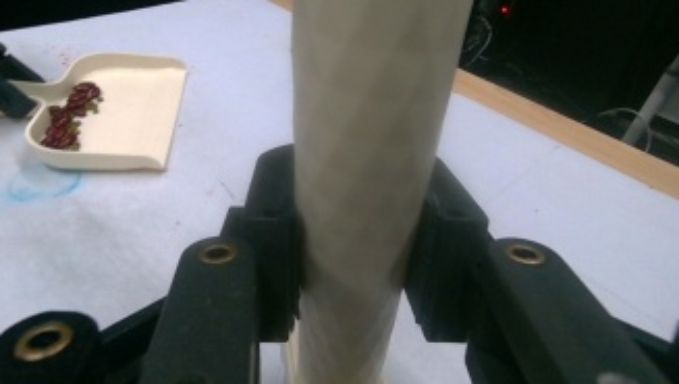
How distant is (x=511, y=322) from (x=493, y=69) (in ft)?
7.09

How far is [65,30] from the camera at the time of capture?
20.25 inches

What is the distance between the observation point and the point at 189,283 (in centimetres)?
6.3

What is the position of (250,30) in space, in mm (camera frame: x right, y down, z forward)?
(-116, -210, 568)

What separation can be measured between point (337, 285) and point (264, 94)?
15.18 inches

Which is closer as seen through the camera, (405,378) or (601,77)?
(405,378)

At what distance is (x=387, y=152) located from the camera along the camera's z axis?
6.9cm

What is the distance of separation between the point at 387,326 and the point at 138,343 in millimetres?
54

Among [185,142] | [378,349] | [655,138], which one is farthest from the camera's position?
[655,138]

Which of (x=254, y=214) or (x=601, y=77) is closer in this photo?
(x=254, y=214)

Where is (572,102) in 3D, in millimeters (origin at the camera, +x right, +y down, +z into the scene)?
(906, -351, 1808)

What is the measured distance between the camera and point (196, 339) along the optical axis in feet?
0.18

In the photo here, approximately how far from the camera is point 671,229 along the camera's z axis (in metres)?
0.36

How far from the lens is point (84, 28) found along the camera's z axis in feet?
1.72

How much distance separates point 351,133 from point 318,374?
0.07m

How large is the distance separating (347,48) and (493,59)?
214.8 centimetres

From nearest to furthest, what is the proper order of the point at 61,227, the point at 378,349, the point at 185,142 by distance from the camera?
the point at 378,349
the point at 61,227
the point at 185,142

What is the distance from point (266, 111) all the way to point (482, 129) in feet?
0.69

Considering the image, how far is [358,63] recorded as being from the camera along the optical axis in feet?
0.20

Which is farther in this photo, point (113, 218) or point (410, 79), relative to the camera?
point (113, 218)

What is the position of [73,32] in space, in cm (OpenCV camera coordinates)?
(-31.9, -19.2, 51.0)

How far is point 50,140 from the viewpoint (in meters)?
0.33

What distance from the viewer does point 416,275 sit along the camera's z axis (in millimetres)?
87
